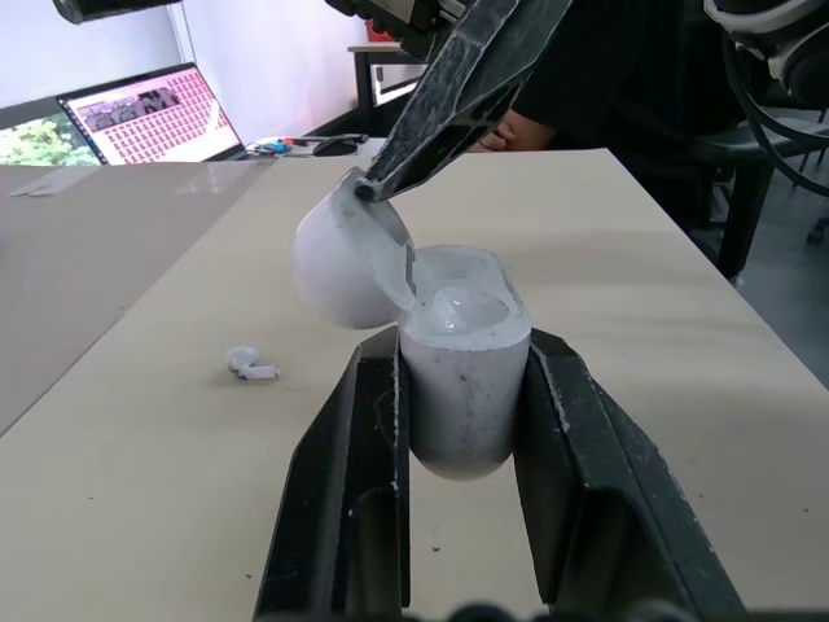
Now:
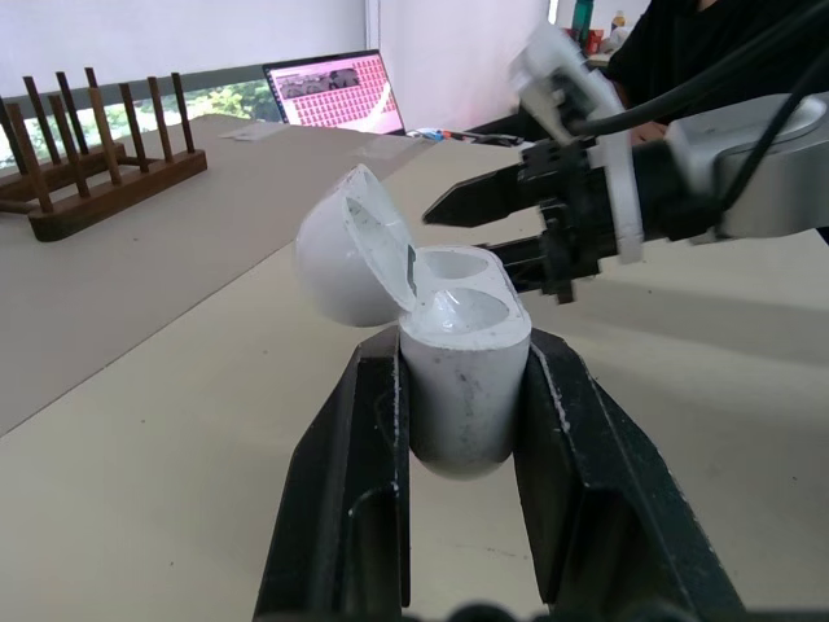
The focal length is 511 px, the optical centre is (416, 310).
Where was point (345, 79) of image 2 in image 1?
[163, 99]
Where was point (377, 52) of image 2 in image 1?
[193, 65]
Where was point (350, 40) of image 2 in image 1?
[159, 56]
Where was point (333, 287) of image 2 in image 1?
moved
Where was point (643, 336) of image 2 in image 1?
hidden
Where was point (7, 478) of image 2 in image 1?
out of view
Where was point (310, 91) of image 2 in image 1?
[123, 118]
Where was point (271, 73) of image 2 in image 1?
[69, 104]
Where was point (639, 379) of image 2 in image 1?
hidden
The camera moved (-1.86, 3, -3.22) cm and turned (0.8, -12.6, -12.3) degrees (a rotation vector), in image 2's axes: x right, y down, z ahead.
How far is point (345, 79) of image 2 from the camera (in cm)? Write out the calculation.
Same point in image 1: (163, 99)
Lens distortion: small
Corrected for the turn = (163, 99) rotated by (-0.8, 12.6, 12.3) degrees = (336, 88)
Disparity in x = 336 - 345 = -9 px, too small to triangulate
Depth by eye ≈ 104.1 cm
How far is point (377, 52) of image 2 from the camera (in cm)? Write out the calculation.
Same point in image 1: (193, 65)
Lens distortion: small
Corrected for the turn = (193, 65) rotated by (-0.8, 12.6, 12.3) degrees = (369, 59)
Disparity in x = 369 - 377 = -8 px, too small to triangulate
Depth by eye ≈ 111.0 cm
